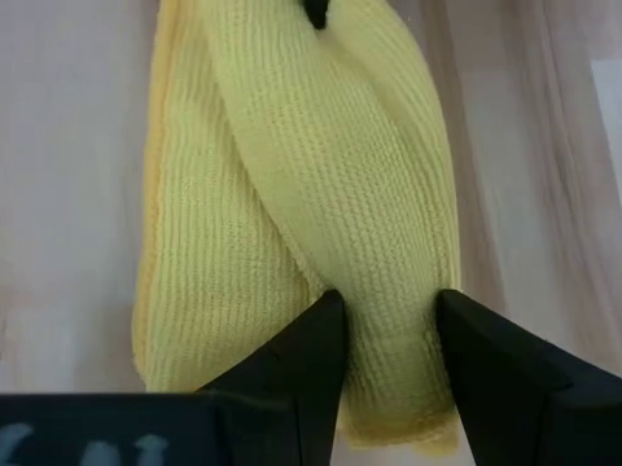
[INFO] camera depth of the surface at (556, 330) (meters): 0.11
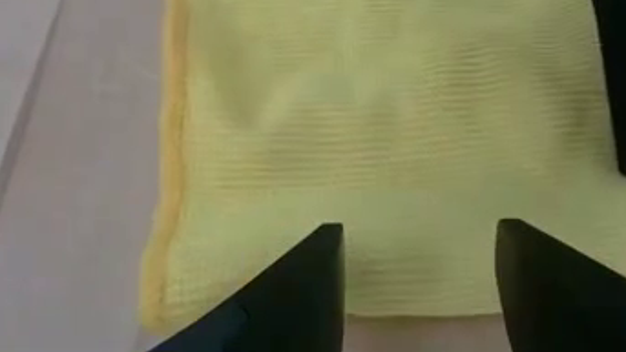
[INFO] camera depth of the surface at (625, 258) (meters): 0.13
